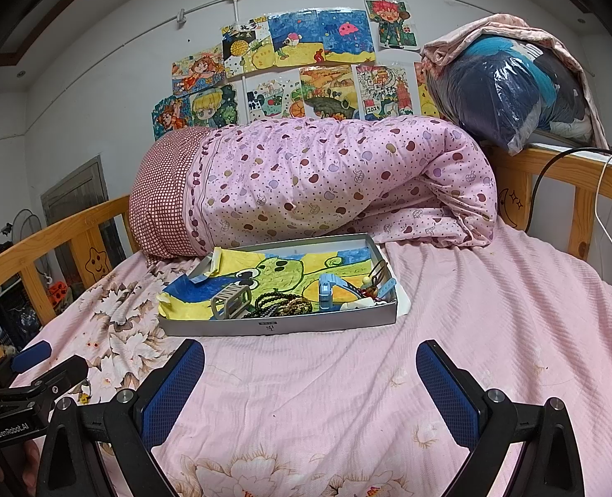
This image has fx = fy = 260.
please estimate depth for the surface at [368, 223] Close to 554mm.
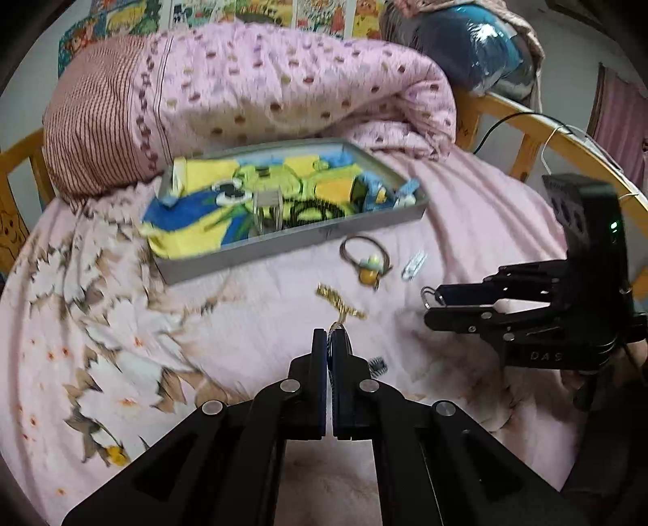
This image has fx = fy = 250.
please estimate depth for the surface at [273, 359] Close to 178mm.
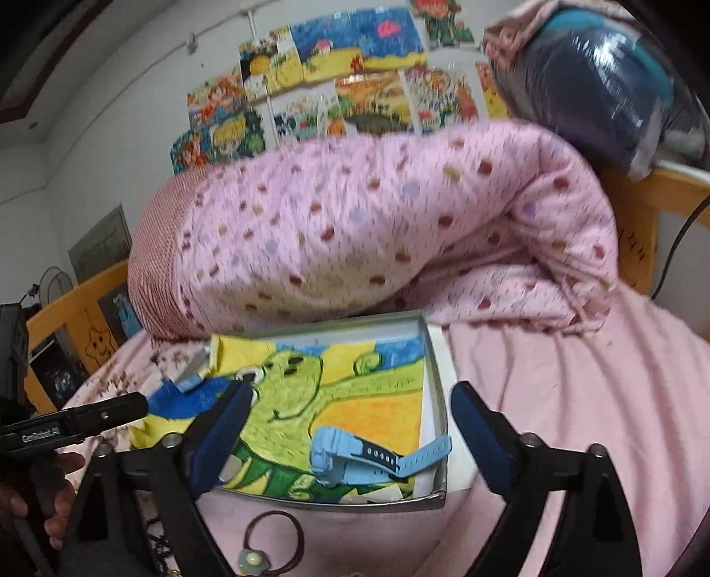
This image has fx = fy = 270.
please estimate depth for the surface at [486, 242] Close to 340mm.
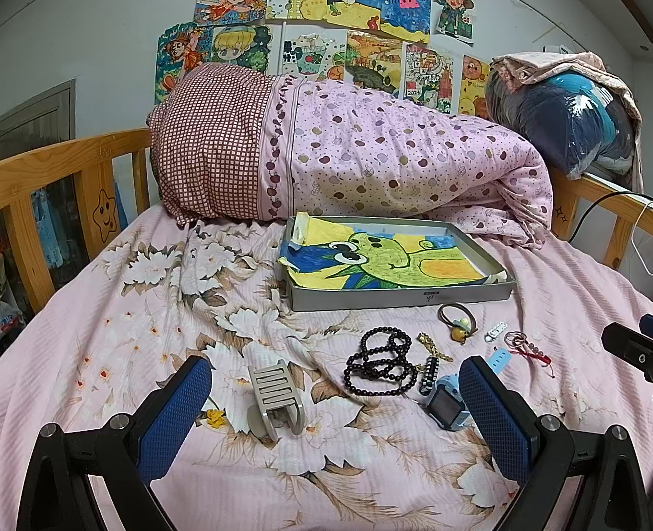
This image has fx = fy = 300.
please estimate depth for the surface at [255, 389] Close to 196mm.
